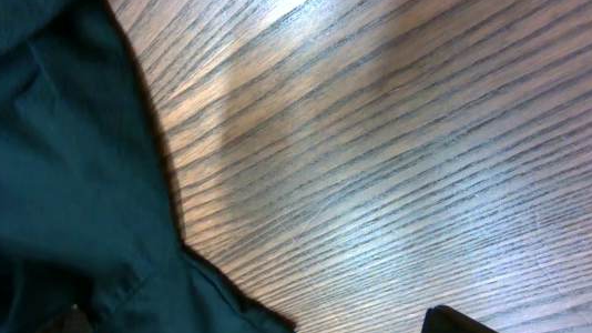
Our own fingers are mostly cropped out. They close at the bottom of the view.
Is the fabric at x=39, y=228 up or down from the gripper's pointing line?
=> down
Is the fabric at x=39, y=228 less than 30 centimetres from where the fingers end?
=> yep
